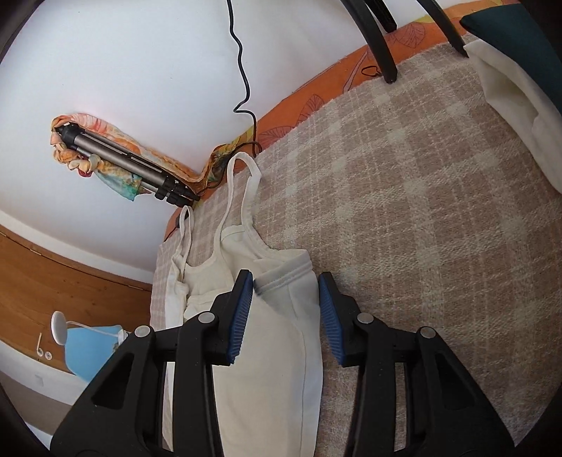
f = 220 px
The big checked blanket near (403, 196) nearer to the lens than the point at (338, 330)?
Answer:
No.
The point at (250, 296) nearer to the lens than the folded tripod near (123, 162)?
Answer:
Yes.
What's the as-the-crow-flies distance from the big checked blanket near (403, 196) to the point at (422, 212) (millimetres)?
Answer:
14 mm.
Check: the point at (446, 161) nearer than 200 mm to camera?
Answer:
Yes.
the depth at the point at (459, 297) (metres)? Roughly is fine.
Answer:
0.06 m.
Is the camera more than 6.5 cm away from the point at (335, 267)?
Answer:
Yes.
